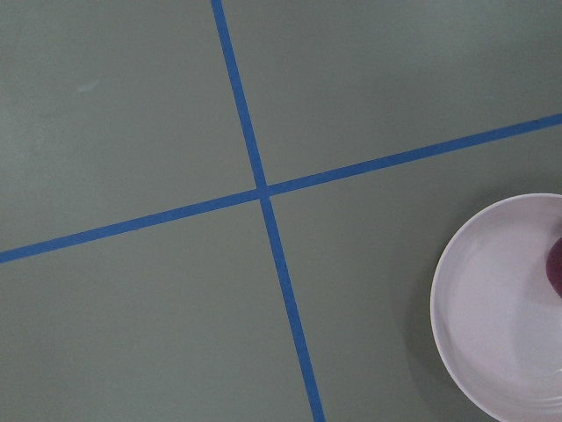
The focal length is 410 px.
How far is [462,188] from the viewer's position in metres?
0.38

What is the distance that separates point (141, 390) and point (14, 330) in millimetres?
134

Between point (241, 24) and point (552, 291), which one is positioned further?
point (241, 24)

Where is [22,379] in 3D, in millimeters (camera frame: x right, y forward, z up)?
(-240, 376, -154)

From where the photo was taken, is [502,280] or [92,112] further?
[92,112]

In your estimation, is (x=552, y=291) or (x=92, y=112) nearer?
(x=552, y=291)

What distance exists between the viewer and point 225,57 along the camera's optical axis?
1.316 feet

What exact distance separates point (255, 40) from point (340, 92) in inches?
3.86

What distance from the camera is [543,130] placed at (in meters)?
0.39

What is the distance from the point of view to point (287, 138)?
15.41 inches

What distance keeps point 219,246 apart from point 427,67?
264 millimetres

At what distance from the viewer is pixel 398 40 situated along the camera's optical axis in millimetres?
398

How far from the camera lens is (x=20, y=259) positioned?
0.39 metres

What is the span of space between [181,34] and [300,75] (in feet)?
0.41

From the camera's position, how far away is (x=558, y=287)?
1.133 feet

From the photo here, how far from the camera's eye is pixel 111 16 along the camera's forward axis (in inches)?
16.08

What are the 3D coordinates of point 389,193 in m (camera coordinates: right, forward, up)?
(0.102, 0.384, 0.018)

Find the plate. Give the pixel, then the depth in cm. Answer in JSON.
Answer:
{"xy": [493, 308], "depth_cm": 36.5}
